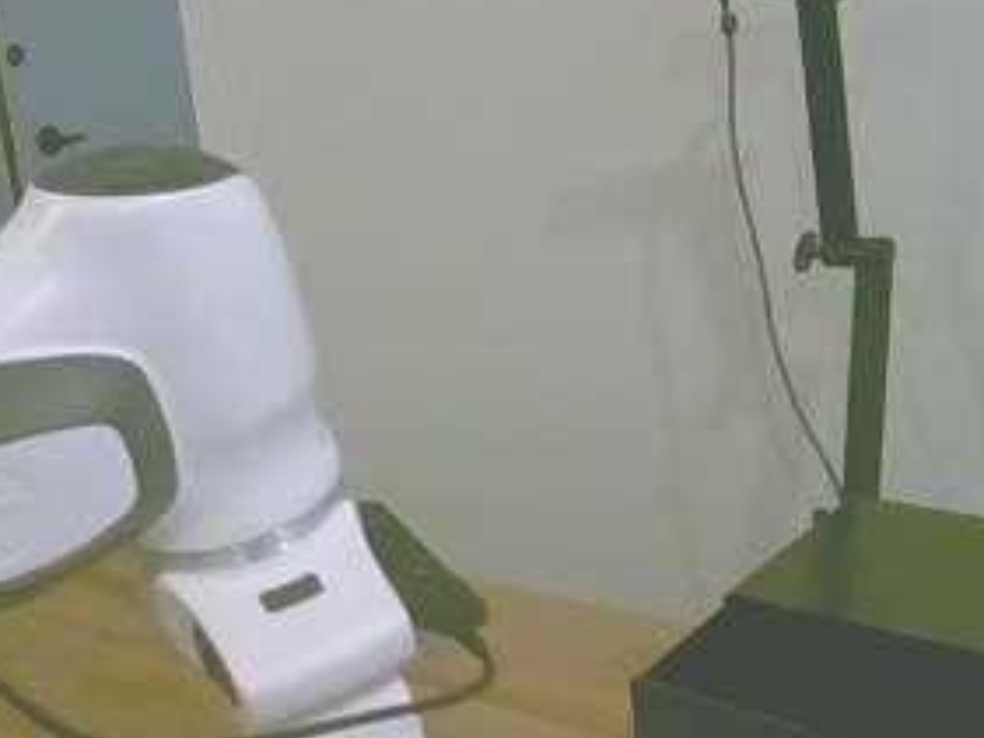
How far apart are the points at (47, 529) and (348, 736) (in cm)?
12.2
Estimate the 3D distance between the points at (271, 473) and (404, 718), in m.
0.094
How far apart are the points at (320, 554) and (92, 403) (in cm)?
10.7
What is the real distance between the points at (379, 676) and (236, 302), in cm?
13.7
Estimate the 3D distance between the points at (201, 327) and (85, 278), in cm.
4.1
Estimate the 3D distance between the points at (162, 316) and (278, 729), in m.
0.143
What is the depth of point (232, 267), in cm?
45.2
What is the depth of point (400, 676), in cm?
47.2
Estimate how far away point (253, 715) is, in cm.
45.3
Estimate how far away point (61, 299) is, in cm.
43.8
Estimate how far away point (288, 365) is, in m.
0.473
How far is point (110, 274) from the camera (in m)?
0.440
